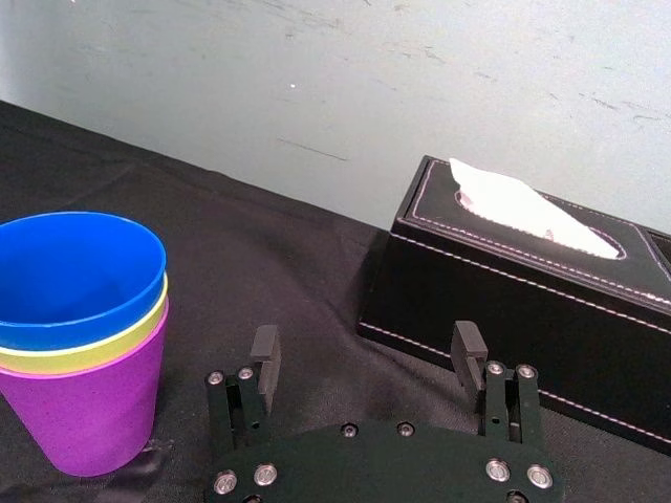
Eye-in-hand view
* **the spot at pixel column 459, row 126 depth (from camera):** 23.0 inches
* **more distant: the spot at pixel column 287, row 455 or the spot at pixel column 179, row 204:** the spot at pixel column 179, row 204
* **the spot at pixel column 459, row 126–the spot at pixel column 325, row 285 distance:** 15.1 inches
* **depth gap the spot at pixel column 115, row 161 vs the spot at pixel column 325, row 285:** 3.6 inches
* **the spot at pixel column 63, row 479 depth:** 6.9 inches
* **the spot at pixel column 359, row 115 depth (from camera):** 24.5 inches
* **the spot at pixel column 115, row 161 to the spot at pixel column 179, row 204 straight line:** 4.0 inches
